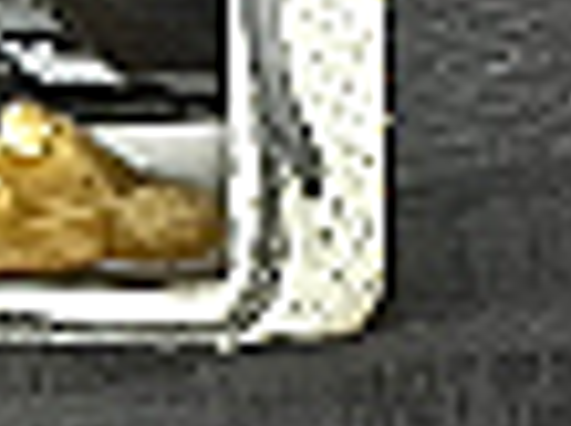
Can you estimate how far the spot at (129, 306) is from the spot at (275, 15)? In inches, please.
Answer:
Roughly 4.9in in a straight line.
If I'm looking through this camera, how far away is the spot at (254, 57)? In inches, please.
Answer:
Roughly 12.8in.
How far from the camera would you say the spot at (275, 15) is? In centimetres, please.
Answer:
Its depth is about 32.2cm.
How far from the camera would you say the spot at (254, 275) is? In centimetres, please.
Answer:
Around 34.7cm.
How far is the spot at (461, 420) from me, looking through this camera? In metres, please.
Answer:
It's roughly 0.490m from the lens.
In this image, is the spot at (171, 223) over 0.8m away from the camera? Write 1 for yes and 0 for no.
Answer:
0
